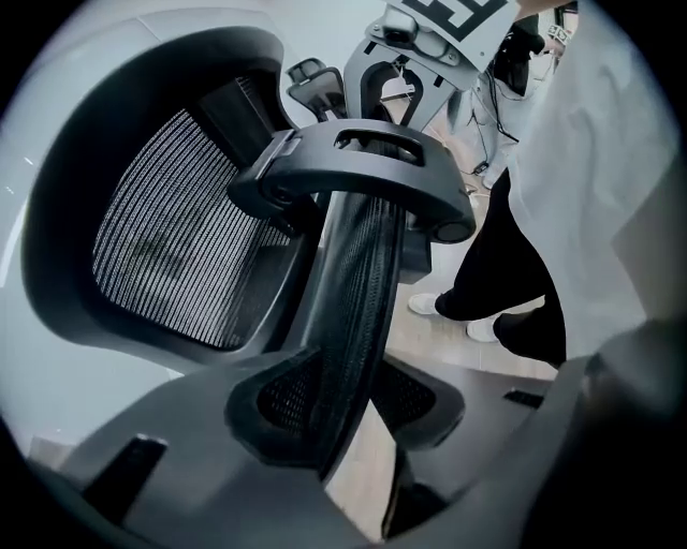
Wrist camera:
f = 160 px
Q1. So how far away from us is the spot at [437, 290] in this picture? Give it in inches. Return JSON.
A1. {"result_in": 32.3}

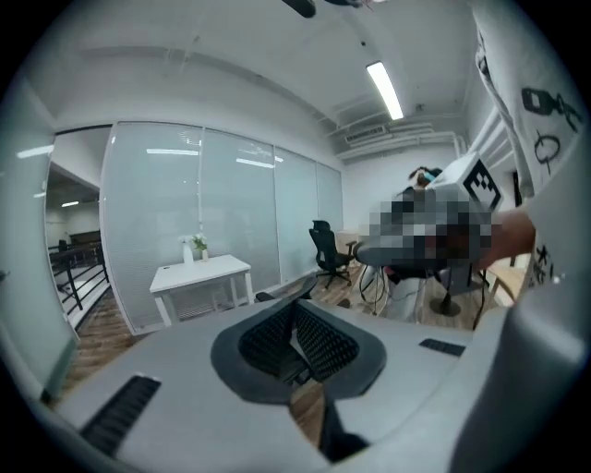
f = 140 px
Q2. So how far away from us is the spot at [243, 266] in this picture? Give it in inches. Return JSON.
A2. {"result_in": 45.1}

